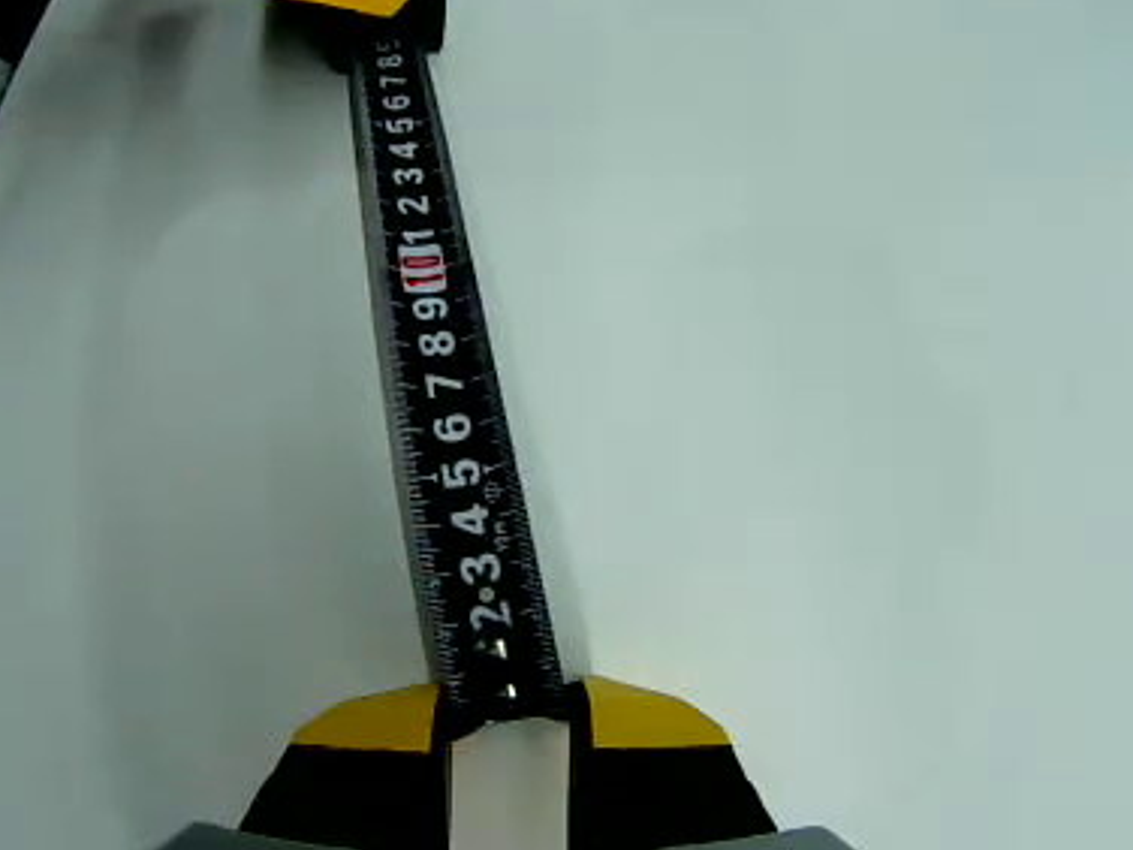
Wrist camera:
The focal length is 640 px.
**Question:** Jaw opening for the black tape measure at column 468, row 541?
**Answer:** About 0.022 m

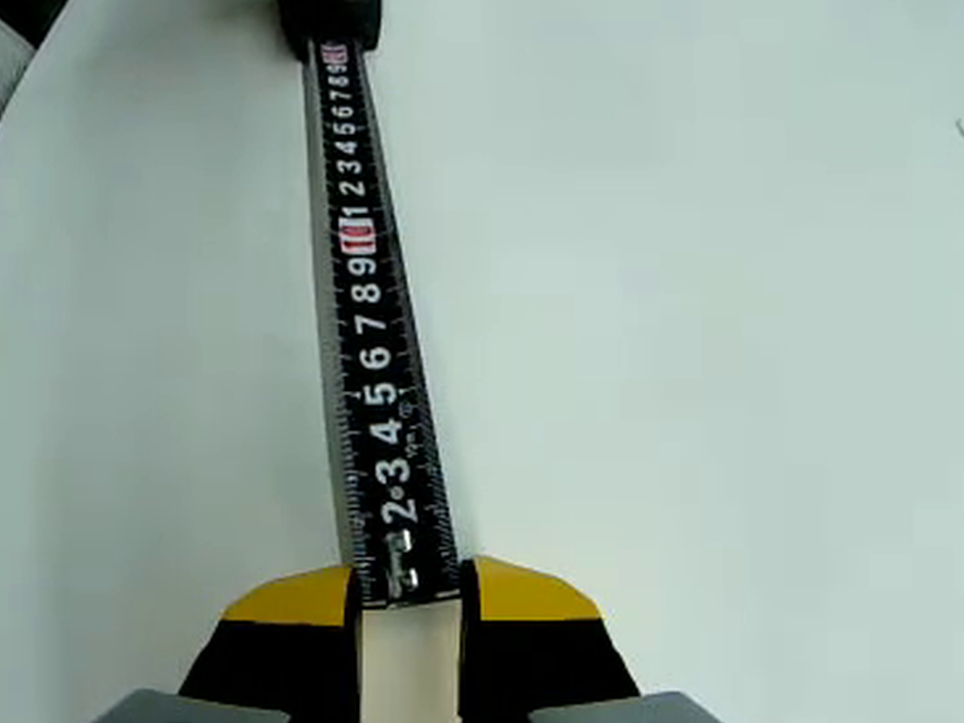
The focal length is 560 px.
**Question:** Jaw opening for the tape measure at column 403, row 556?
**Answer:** About 0.025 m

